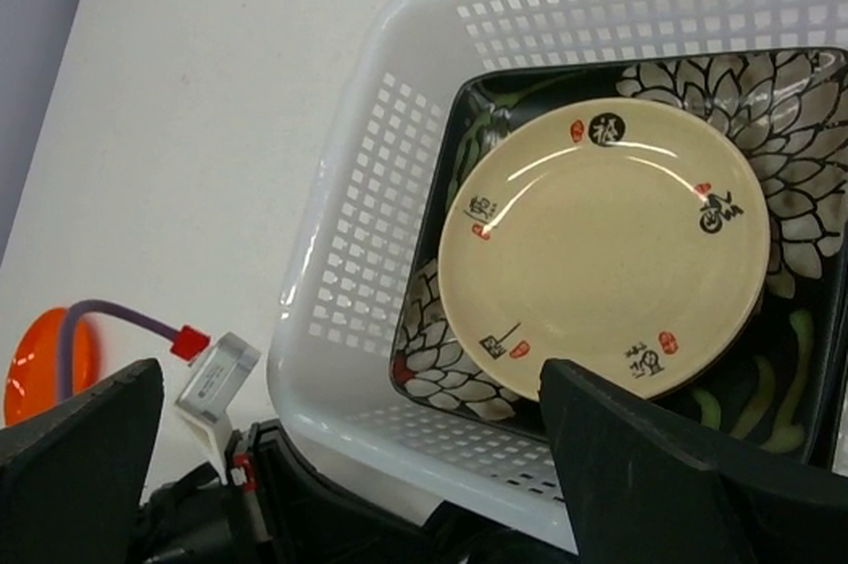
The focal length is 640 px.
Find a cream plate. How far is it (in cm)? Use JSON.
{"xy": [603, 242], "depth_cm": 30.4}
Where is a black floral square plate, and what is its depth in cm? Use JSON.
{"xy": [787, 105], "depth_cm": 27.5}
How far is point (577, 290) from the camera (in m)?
0.306
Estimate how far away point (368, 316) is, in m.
0.377
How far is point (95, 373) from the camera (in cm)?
61.8
